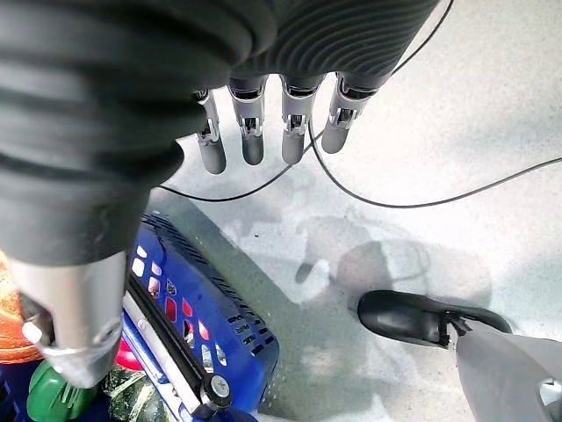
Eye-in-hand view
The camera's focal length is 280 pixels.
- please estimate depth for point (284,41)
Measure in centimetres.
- 7.6 cm.
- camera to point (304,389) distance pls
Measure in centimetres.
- 50.0 cm.
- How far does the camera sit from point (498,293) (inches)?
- 17.4 in.
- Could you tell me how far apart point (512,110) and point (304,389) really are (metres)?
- 0.603 m.
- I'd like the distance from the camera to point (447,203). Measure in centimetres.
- 48.1 cm.
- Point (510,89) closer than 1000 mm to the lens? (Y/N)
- Y.
